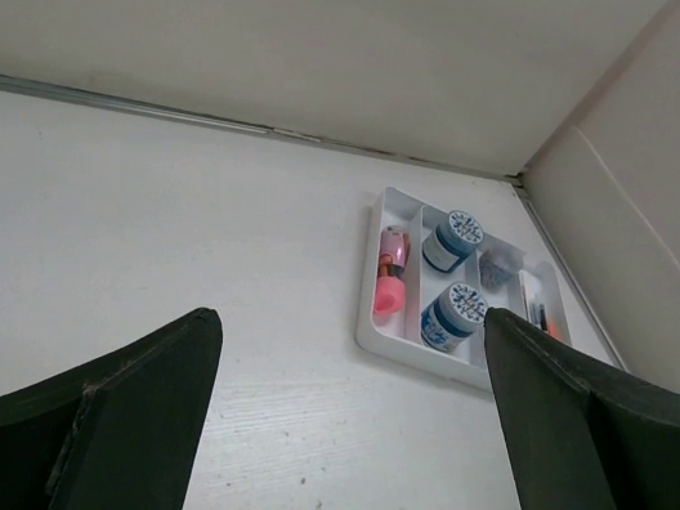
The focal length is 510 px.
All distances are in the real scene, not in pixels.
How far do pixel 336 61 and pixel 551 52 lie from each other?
368 millimetres

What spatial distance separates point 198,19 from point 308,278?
0.346 metres

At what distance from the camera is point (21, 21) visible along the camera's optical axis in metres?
0.585

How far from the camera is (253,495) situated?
17.66 inches

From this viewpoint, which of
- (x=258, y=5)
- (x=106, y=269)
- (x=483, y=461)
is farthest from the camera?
(x=258, y=5)

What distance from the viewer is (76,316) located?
0.484 m

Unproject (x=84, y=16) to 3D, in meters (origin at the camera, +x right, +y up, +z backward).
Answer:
(-0.293, 0.274, -0.596)

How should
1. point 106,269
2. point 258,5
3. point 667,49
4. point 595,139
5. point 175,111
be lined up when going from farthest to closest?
point 595,139 > point 667,49 > point 175,111 > point 258,5 > point 106,269

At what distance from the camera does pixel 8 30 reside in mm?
589

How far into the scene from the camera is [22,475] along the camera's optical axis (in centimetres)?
6.8

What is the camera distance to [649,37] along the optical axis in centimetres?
83.1

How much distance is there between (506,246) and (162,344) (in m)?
0.723

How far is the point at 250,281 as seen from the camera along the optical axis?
23.26 inches

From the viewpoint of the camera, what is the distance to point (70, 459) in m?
0.078

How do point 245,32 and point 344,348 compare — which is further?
point 245,32

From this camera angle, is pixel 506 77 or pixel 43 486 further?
pixel 506 77

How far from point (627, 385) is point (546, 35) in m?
0.839

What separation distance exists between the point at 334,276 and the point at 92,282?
0.275 m

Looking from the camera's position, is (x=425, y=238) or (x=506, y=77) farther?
(x=506, y=77)

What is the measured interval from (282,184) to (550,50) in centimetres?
49.6

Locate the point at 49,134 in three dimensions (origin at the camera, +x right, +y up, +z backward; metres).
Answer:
(-0.336, 0.139, -0.602)

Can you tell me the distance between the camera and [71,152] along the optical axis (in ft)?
1.962

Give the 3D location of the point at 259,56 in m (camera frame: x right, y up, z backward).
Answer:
(-0.108, 0.269, -0.692)
